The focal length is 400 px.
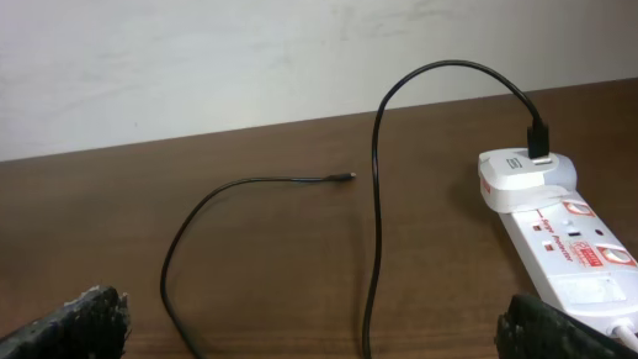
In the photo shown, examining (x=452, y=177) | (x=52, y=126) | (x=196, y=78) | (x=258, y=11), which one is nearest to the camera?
(x=452, y=177)

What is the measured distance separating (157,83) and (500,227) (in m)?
0.515

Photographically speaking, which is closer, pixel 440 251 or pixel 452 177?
pixel 440 251

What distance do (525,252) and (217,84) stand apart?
18.64 inches

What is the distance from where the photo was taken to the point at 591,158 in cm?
42.6

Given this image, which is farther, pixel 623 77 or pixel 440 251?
pixel 623 77

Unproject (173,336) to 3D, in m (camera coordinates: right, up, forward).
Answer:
(-0.114, -0.121, 0.314)

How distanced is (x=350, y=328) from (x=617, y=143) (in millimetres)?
373

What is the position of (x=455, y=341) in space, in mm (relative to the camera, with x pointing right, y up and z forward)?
(91, -108, 273)

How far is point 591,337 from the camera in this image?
0.231 feet

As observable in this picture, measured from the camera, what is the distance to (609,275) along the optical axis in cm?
26.6

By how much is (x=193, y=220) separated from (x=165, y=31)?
0.968 feet

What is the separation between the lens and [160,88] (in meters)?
0.608

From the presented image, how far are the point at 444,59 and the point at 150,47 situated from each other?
42.9 cm

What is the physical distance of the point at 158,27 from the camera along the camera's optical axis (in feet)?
1.844

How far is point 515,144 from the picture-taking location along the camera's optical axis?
474mm

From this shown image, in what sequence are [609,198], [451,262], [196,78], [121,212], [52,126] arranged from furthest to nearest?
[52,126] > [196,78] > [121,212] > [609,198] > [451,262]

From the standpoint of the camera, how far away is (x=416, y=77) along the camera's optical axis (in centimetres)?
59.1

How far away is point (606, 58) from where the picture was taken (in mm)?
562

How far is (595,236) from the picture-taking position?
298 millimetres

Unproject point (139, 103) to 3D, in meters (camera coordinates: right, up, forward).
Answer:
(-0.282, 0.120, 0.622)

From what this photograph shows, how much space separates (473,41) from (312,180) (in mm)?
311

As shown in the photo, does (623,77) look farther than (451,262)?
Yes
